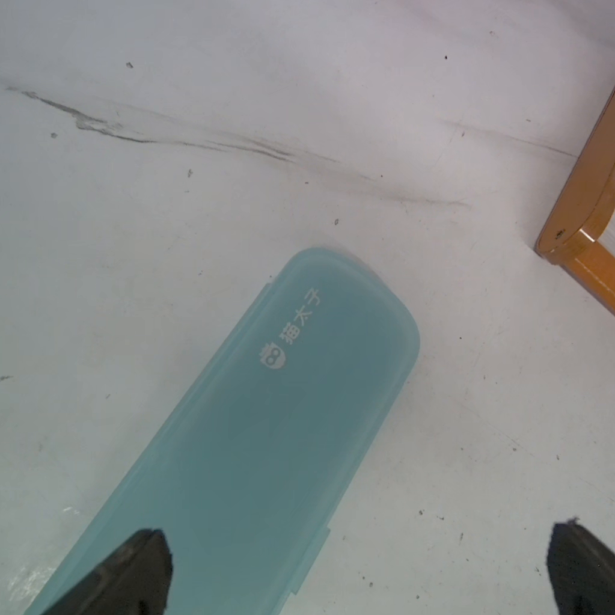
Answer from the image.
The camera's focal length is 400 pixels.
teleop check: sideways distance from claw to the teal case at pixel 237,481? left by 4.0 cm
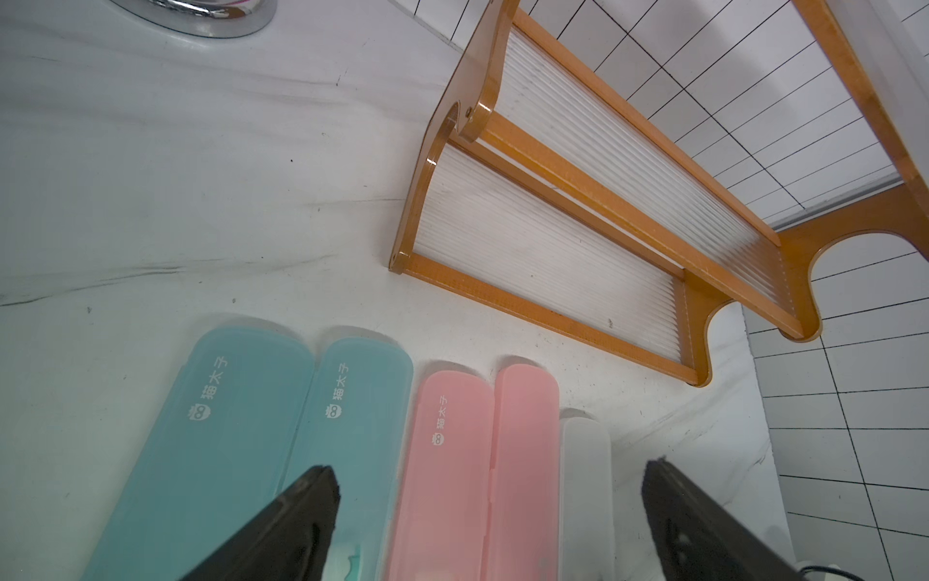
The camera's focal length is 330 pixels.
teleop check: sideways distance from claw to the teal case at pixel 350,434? left by 9.5 cm
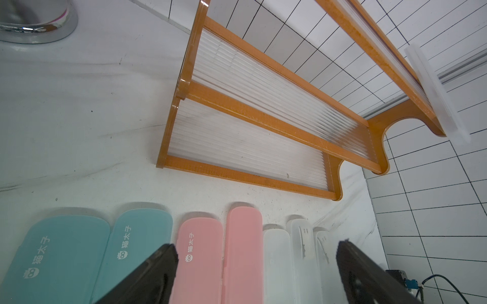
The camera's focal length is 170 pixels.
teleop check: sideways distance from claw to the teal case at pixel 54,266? left by 21.9 cm
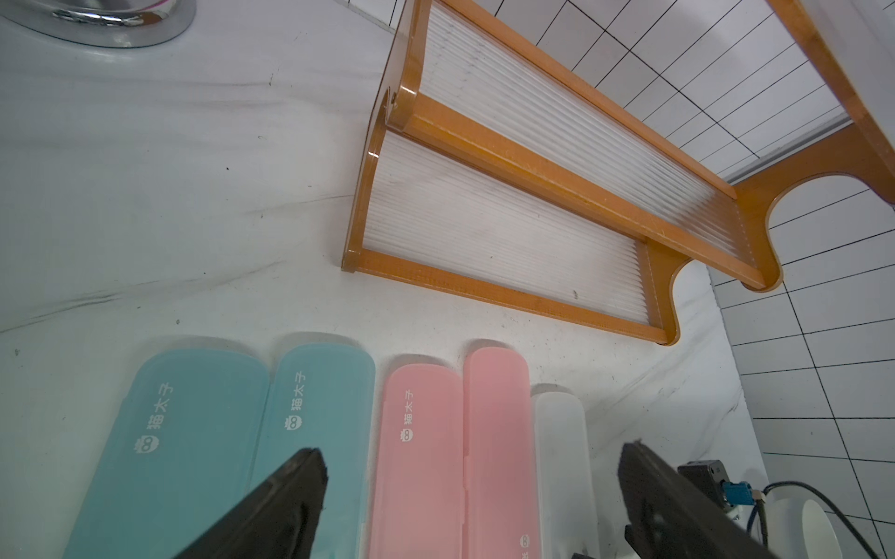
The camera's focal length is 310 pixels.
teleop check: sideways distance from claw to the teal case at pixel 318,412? left by 10.6 cm
